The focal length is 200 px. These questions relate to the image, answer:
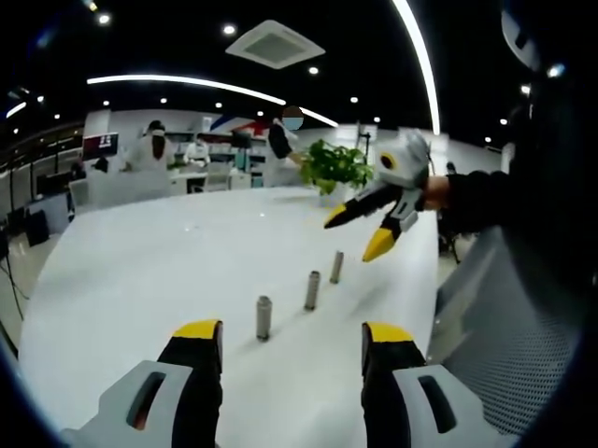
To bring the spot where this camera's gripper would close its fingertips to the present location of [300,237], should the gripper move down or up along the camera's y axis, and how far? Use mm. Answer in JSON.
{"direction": "up", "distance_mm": 38}

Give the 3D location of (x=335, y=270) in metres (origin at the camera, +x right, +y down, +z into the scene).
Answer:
(0.066, 0.067, 0.320)

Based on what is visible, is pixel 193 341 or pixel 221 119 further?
pixel 221 119

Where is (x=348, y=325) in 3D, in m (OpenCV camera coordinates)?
(0.067, 0.125, 0.230)

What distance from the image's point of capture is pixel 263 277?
12.78 inches

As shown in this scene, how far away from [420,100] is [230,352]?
14.820ft

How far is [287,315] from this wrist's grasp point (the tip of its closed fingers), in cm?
14.0

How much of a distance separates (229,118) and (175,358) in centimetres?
554.1

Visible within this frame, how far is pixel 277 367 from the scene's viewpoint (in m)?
0.164

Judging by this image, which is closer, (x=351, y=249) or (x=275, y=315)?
(x=275, y=315)

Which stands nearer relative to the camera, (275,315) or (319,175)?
(275,315)

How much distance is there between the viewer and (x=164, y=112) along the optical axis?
323.5 cm

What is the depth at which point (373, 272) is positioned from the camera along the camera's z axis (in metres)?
0.371

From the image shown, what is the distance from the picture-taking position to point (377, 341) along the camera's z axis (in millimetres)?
82

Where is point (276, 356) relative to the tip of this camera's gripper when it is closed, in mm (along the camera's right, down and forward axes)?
(-25, 75, 62)

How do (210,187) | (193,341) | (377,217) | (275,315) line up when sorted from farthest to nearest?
(210,187), (377,217), (275,315), (193,341)

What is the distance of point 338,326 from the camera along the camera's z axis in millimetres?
229

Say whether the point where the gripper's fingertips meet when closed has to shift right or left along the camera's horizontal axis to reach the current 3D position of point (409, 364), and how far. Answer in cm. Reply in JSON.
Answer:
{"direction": "right", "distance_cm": 4.5}

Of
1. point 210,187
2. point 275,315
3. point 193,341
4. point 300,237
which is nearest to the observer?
point 193,341

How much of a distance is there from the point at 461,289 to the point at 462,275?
3.0 cm

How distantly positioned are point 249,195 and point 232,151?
12.060ft

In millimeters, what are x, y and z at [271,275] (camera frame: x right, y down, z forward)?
(-44, 80, 334)

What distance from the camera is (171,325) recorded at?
18.7 centimetres

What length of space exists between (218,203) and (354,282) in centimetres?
71.6

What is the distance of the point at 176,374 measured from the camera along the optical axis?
0.049m

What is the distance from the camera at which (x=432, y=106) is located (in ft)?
8.749

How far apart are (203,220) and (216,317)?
17.56 inches
